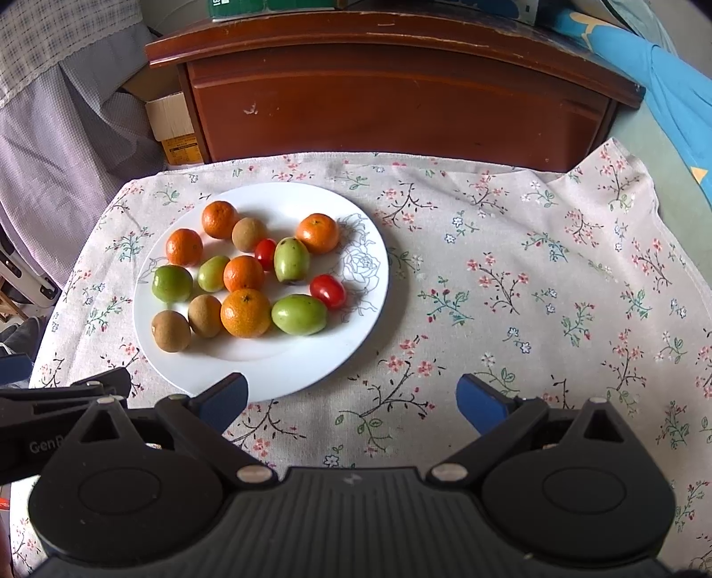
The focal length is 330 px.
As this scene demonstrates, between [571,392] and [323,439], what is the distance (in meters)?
0.181

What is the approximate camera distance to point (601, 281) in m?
0.250

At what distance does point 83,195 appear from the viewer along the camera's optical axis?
39.2 cm

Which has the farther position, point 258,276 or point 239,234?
point 239,234

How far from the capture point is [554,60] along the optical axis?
19.5 cm

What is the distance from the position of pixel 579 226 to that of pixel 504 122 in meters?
0.138

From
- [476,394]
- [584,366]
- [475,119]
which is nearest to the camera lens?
[476,394]

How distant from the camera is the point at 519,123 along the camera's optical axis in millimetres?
274

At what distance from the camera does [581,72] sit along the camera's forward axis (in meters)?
0.197

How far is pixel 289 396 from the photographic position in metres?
0.206

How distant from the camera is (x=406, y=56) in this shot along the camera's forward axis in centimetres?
22.9

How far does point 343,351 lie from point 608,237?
31.2 cm

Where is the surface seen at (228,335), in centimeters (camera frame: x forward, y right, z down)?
(22.4, -8.8, 2.6)

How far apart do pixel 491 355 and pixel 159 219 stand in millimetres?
337

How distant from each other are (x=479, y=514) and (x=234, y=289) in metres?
0.213

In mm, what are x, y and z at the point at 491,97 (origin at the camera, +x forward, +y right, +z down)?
(254, 135, -194)

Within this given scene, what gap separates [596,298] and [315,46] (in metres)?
0.337

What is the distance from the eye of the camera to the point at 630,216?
240mm

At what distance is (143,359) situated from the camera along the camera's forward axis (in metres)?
0.217

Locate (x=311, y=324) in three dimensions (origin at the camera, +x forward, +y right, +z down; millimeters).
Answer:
(209, -25, 16)

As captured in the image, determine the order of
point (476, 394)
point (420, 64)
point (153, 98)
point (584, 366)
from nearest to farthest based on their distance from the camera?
point (476, 394), point (584, 366), point (420, 64), point (153, 98)

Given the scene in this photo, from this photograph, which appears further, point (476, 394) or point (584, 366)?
point (584, 366)
